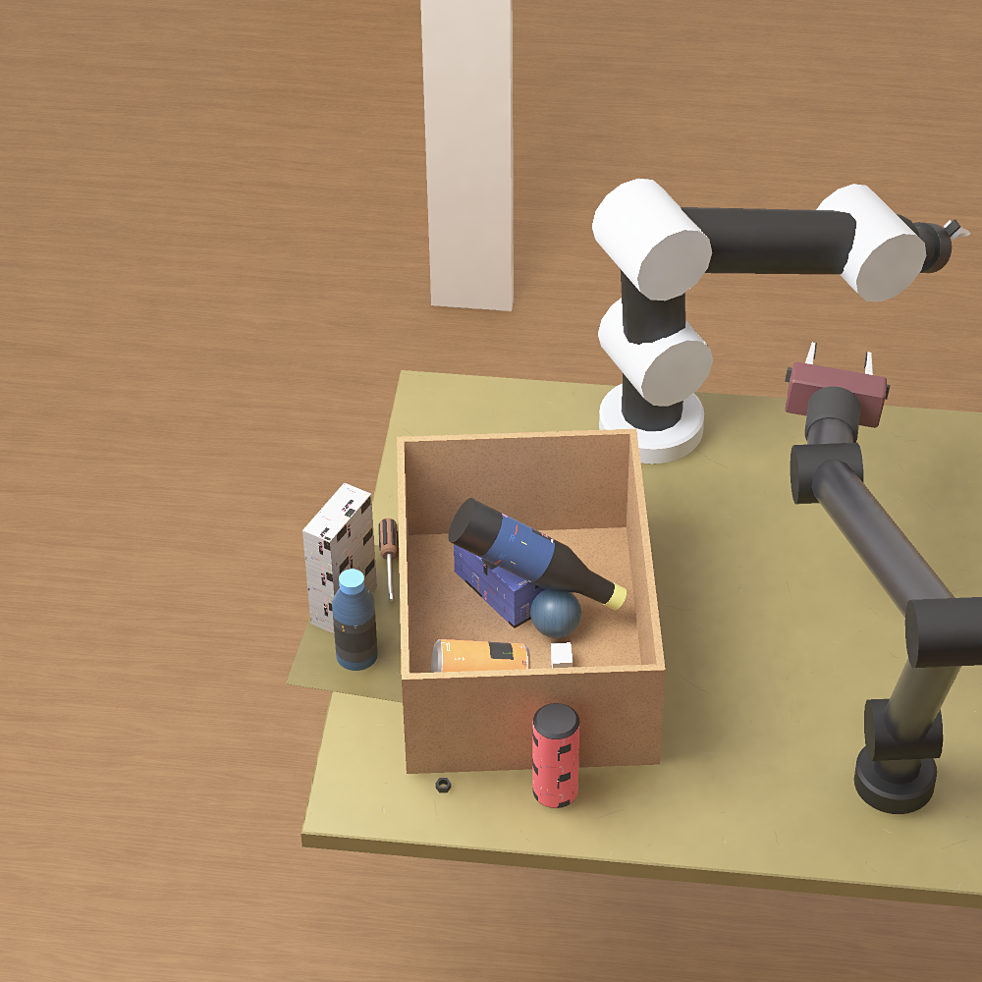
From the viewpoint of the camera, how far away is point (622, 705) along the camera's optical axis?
2.881 m

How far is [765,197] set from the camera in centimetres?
491.6

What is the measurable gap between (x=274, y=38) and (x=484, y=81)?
1.129 metres

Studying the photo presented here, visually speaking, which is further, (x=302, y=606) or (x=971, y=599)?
(x=302, y=606)

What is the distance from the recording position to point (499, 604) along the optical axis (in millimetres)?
3114

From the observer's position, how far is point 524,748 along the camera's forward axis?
2.929 metres

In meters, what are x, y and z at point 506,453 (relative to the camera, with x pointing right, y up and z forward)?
(0.019, 0.047, 3.132)

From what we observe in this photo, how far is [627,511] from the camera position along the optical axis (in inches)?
125.79

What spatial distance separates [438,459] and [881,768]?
67.7 cm

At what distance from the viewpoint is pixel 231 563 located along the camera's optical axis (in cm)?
422.5

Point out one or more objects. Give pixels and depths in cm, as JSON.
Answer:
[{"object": "block", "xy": [561, 655], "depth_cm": 305.0}, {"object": "screwdriver", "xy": [388, 547], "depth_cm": 318.5}]

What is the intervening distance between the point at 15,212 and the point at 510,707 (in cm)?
238.1

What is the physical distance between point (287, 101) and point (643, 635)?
2432mm

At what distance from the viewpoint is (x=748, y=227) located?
313.7cm

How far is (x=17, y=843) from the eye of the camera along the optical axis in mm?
3811

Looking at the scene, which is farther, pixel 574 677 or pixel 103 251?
pixel 103 251

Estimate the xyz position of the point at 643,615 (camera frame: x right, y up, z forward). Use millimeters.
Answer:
(184, -149, 3005)

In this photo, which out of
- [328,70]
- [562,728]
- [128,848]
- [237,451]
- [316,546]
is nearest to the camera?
[562,728]
